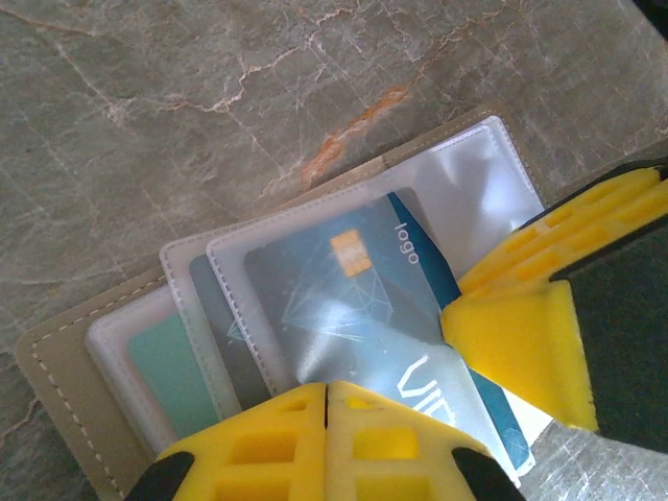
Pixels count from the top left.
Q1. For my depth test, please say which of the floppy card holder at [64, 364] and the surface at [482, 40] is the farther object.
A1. The surface at [482, 40]

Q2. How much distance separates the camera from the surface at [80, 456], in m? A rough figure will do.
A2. 0.08 m

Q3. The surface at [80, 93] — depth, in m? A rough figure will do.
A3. 0.10 m

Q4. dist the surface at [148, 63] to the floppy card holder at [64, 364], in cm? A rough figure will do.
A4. 7 cm

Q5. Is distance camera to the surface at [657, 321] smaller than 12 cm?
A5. Yep

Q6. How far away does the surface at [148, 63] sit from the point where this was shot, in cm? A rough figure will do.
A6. 10 cm

